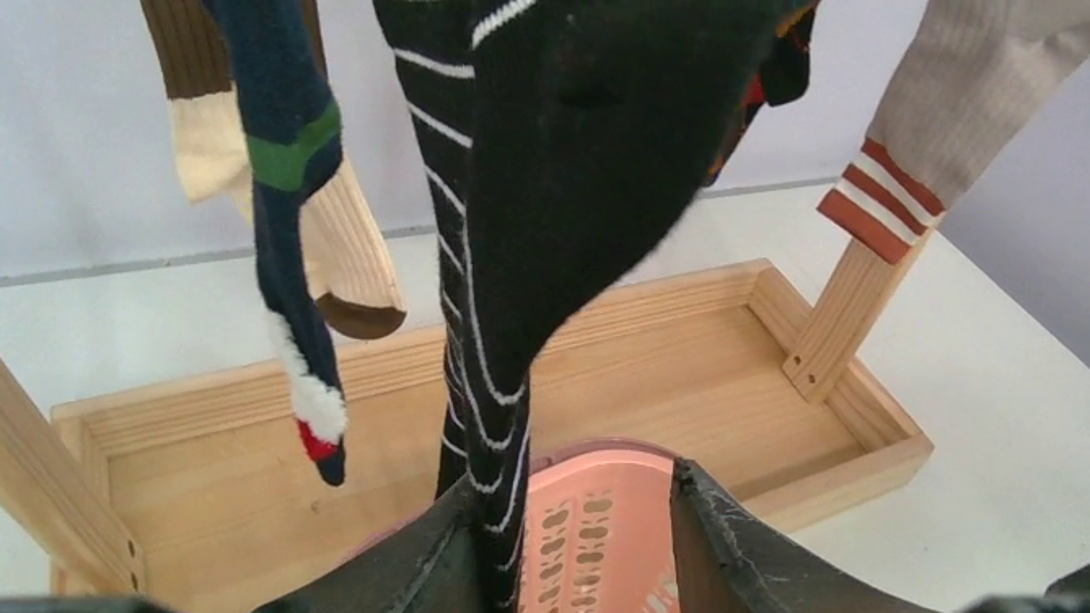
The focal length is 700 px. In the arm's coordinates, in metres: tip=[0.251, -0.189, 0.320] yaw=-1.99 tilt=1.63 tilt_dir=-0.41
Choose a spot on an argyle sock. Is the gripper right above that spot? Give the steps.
Argyle sock: at (574, 95)
Going straight down, the gripper lands: below the image
Gap right in the image ≈ -0.014 m
Gap up in the image ≈ -0.008 m (as if seen from straight overhead; perspective puts the point's pixel above the landing spot)
Image right, in the arm's axes = (cos(yaw), sin(yaw)) = (cos(-1.99), sin(-1.99)) = (-0.407, -0.913)
Image up, in the arm's axes = (-sin(yaw), cos(yaw)) = (0.913, -0.407)
Move = gap right × image right + gap up × image up = -0.014 × (-0.407, -0.913) + (-0.008) × (0.913, -0.407) = (-0.002, 0.016) m
New position = tip + move = (0.251, -0.189) + (-0.002, 0.016) = (0.249, -0.173) m
Distance to move = √((-0.002)² + 0.016²) = 0.016 m
Lined up (within 0.02 m)? 0.016 < 0.02, so yes
